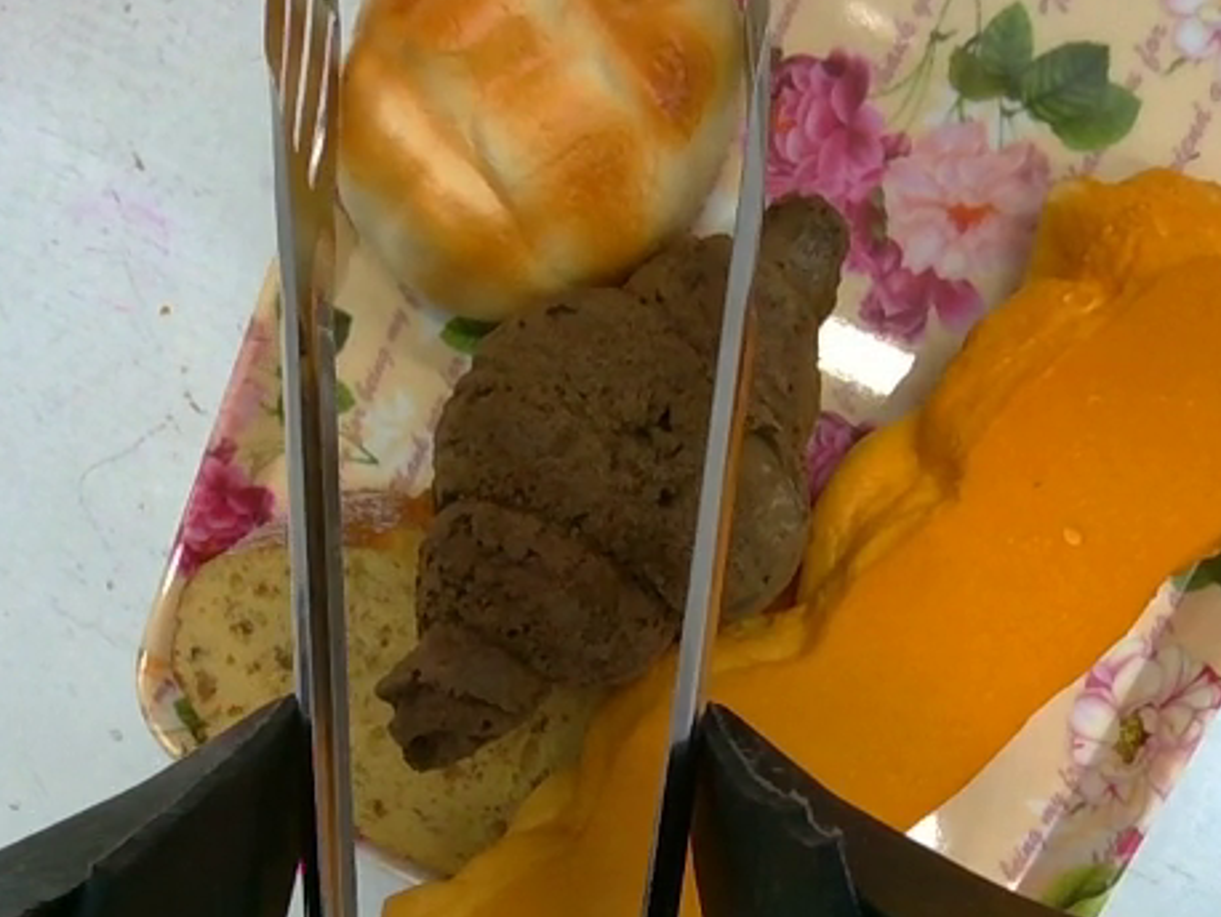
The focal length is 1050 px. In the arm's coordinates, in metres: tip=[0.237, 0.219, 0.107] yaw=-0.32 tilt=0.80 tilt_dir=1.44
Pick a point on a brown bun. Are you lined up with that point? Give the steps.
Brown bun: pixel (537, 105)
Where the gripper would land, going straight down: (531, 698)
Error right in the picture ≈ -0.002 m
Error up in the picture ≈ 0.099 m
Picture right, in the arm's axes = (cos(yaw), sin(yaw)) = (cos(-0.32), sin(-0.32)) = (0.949, -0.315)
Picture up, in the arm's axes = (-sin(yaw), cos(yaw)) = (0.315, 0.949)
Move = error right × picture right + error up × picture up = -0.002 × (0.949, -0.315) + 0.099 × (0.315, 0.949) = (0.029, 0.095) m
New position = tip + move = (0.237, 0.219) + (0.029, 0.095) = (0.266, 0.314) m
Length of the move = √(0.029² + 0.095²) = 0.099 m
Lined up (within 0.02 m)? 0.099 ≥ 0.02, so no
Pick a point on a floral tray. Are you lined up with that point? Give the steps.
Floral tray: pixel (947, 89)
Where the gripper would land, going straight down: (531, 698)
Error right in the picture ≈ 0.071 m
Error up in the picture ≈ 0.116 m
Picture right, in the arm's axes = (cos(yaw), sin(yaw)) = (cos(-0.32), sin(-0.32)) = (0.949, -0.315)
Picture up, in the arm's axes = (-sin(yaw), cos(yaw)) = (0.315, 0.949)
Move = error right × picture right + error up × picture up = 0.071 × (0.949, -0.315) + 0.116 × (0.315, 0.949) = (0.104, 0.088) m
New position = tip + move = (0.237, 0.219) + (0.104, 0.088) = (0.341, 0.307) m
Length of the move = √(0.104² + 0.088²) = 0.136 m
Lined up (within 0.02 m)? 0.136 ≥ 0.02, so no
